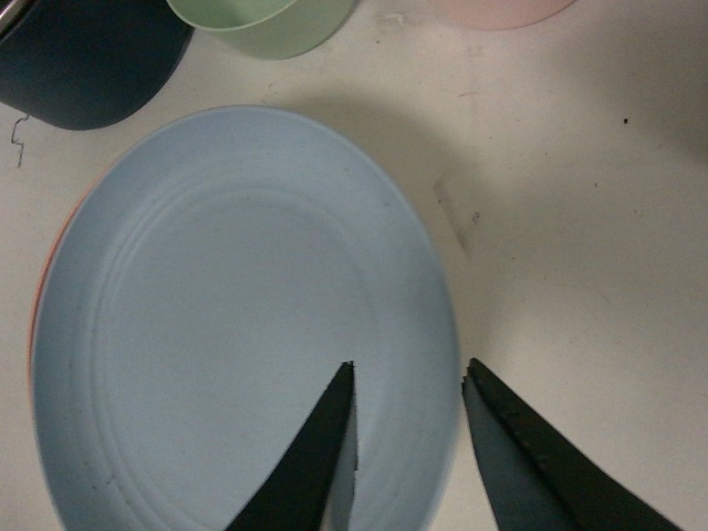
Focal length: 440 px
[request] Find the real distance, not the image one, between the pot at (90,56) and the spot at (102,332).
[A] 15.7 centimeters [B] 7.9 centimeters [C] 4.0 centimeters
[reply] [A]
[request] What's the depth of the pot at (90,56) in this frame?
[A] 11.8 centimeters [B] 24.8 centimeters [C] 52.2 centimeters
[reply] [B]
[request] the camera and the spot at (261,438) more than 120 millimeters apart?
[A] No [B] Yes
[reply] [B]
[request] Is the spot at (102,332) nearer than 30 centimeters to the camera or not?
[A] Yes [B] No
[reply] [A]
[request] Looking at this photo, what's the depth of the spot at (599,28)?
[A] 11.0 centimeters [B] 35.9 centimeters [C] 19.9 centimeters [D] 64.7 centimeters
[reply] [C]
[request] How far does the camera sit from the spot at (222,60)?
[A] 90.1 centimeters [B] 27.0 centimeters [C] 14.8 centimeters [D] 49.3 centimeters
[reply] [B]
